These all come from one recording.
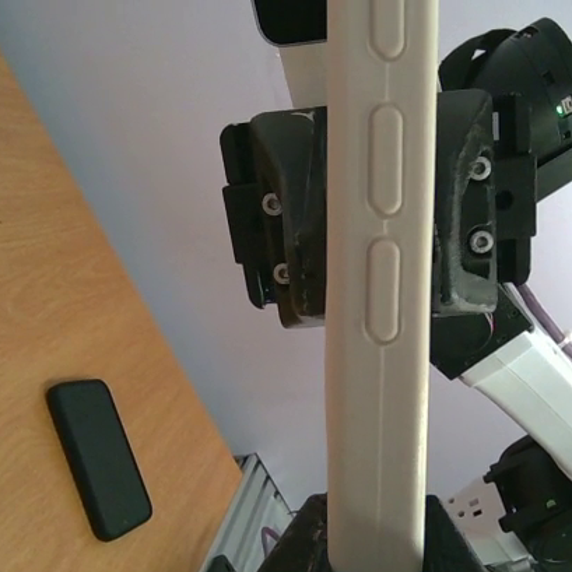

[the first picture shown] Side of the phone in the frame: left.
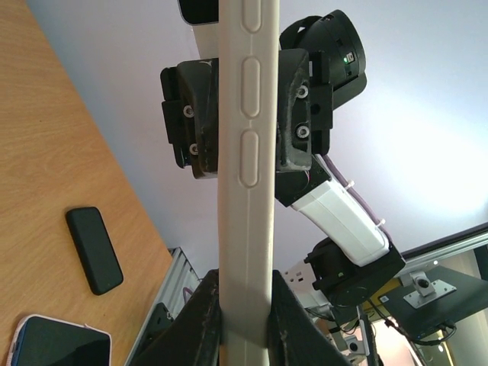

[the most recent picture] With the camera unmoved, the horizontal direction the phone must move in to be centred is right.
